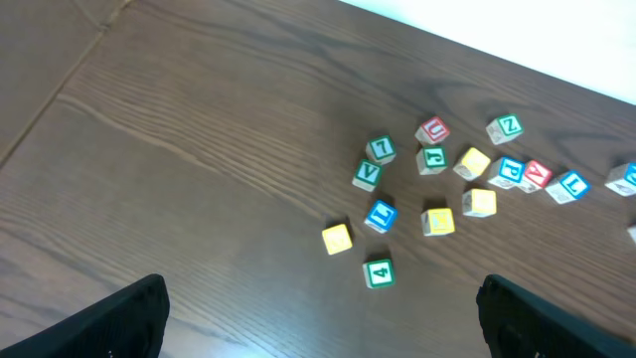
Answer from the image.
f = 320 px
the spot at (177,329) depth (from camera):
15.7 inches.
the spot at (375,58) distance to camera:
20.2 inches.
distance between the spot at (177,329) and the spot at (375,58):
18.8 inches.
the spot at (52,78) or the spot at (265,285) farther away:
The spot at (52,78).
